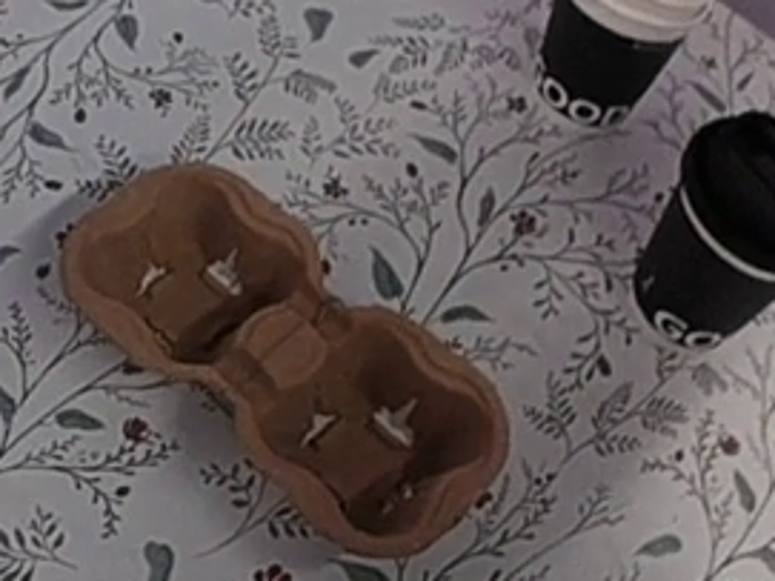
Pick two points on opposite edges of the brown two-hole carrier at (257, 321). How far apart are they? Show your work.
Actual span ≈ 21.5 cm
Endpoints: (115, 193), (467, 512)
Apparent span = √((467 − 115)² + (512 − 193)²) = 475 px
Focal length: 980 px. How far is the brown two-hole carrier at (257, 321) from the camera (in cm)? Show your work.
Distance from the camera = focal length × actual span / apparent span = 980 × 21.5 / 475 = 44.4 cm
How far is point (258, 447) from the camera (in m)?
0.39
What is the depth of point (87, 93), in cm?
53.9
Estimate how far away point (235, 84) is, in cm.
55.9
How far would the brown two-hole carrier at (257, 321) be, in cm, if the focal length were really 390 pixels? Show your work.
Distance from the camera = focal length × actual span / apparent span = 390 × 21.5 / 475 = 17.7 cm
